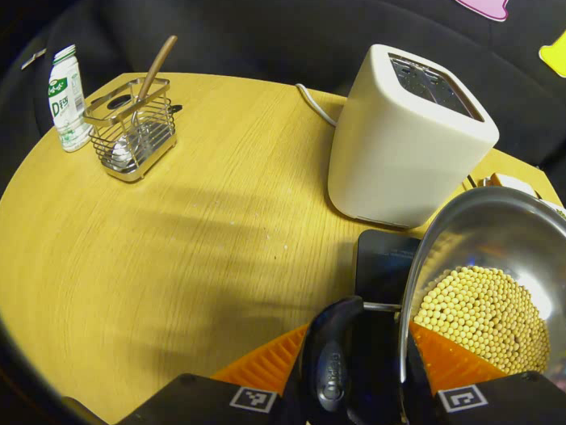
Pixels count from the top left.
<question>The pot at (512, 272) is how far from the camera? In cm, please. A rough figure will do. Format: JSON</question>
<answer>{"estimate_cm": 18}</answer>
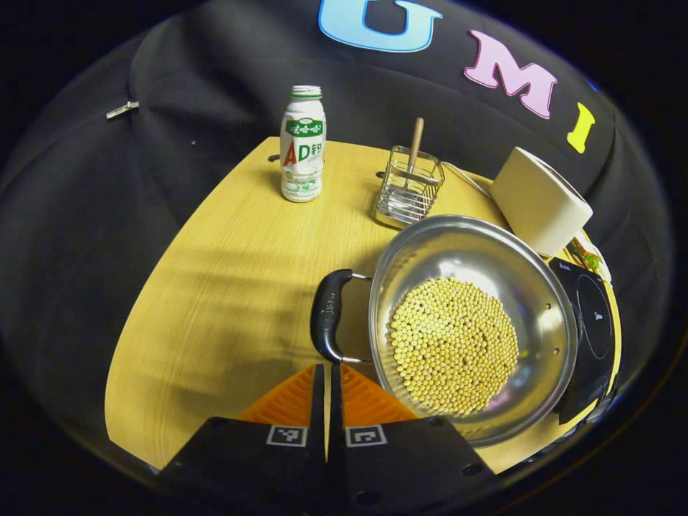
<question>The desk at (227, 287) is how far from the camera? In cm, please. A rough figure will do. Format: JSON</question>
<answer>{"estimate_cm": 22}</answer>
